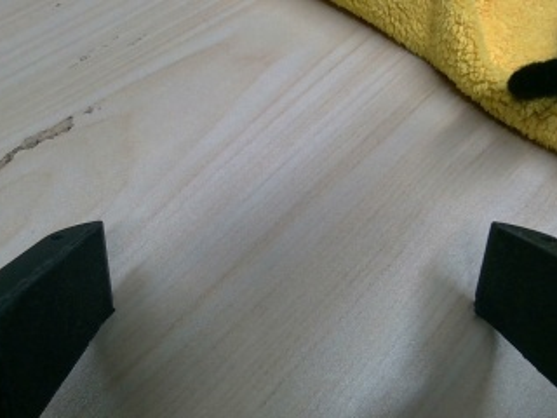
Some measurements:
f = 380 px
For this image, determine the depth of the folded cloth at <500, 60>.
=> approximately 0.134 m
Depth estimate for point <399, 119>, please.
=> approximately 0.128 m
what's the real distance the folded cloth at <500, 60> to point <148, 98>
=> approximately 0.123 m
